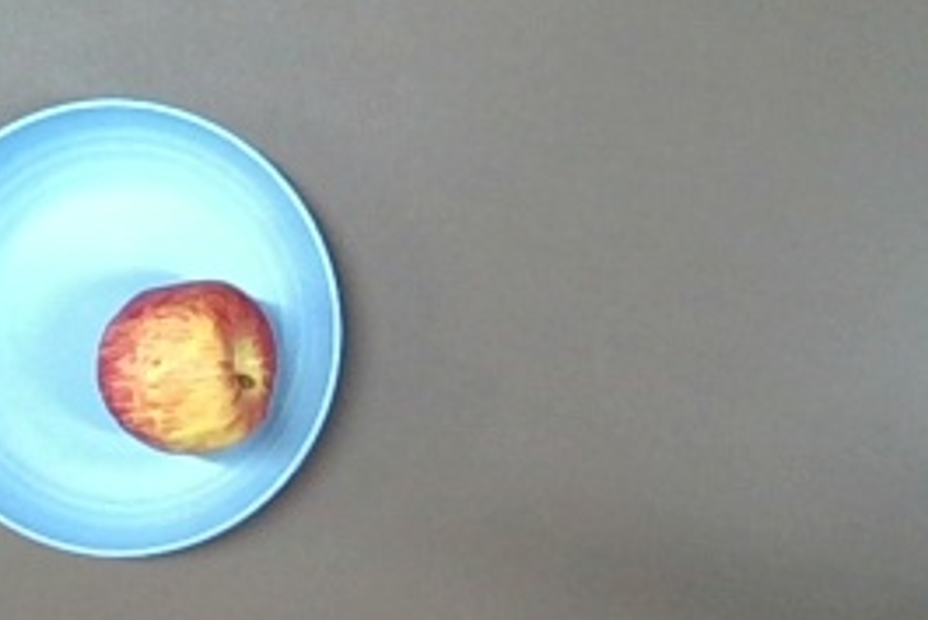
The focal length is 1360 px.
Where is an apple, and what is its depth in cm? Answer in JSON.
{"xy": [190, 362], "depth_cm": 54.6}
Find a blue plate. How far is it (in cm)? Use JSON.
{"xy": [5, 355], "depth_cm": 61.7}
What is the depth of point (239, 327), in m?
0.56
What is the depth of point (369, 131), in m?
0.60
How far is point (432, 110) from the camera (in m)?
0.60
